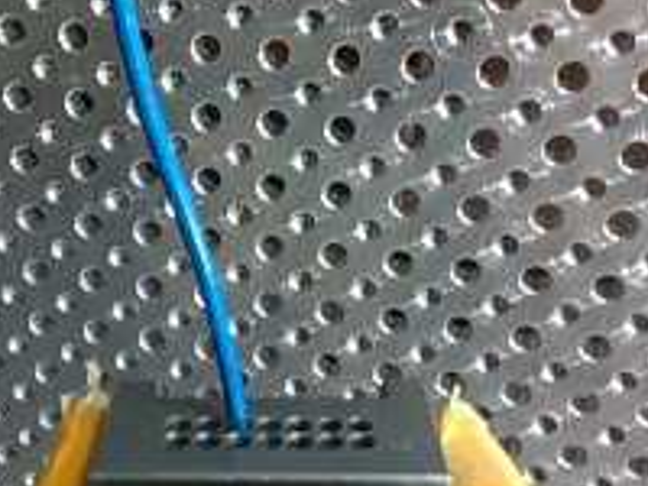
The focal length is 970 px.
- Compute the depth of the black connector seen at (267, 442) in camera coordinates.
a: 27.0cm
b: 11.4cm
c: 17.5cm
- b
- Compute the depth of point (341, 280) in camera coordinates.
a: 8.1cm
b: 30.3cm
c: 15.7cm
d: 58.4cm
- b
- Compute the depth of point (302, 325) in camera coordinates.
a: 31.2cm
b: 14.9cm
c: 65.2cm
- a
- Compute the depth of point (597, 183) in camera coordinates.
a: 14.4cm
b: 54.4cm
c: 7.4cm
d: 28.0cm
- d
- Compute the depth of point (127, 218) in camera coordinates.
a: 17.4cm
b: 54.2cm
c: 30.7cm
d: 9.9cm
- c
